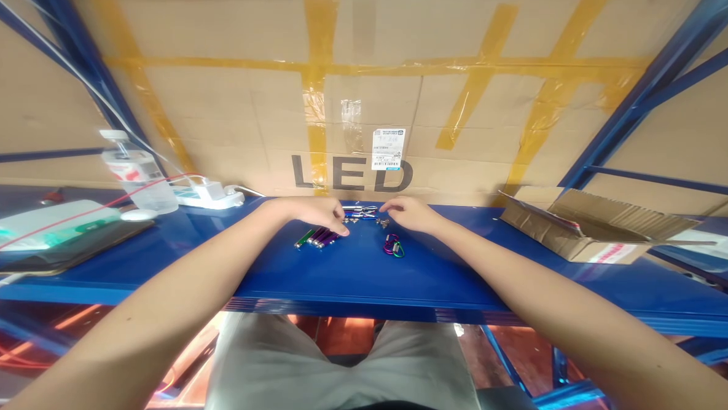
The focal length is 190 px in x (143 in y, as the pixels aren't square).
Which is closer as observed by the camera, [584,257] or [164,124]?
[584,257]

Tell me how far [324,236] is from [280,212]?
0.406ft

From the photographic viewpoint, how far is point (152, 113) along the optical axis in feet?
1.443

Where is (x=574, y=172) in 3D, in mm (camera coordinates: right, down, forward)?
(543, -109, 532)

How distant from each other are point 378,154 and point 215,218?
1.582 feet

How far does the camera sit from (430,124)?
1.510 feet

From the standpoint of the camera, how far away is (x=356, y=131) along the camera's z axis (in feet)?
1.566

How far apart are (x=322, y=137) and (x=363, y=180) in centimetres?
17.7

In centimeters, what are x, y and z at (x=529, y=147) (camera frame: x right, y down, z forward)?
(40.4, -18.4, 50.3)

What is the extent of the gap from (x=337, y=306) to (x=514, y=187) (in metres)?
0.624

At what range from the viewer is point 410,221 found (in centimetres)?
33.4

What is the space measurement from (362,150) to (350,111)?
0.374 ft

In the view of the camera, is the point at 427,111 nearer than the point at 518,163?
Yes

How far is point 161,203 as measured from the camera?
42.9cm

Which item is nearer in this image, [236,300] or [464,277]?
[464,277]

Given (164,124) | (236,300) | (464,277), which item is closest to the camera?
(464,277)

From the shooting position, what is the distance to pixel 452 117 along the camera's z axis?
0.454 metres

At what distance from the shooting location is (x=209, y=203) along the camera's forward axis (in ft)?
1.476

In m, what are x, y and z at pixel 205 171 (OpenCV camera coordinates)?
(-0.451, -0.125, 0.534)

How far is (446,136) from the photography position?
0.479 m

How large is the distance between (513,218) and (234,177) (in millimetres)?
743

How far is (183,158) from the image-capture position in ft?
1.677

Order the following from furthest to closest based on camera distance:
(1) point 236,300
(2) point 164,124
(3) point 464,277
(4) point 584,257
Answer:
(2) point 164,124
(1) point 236,300
(4) point 584,257
(3) point 464,277
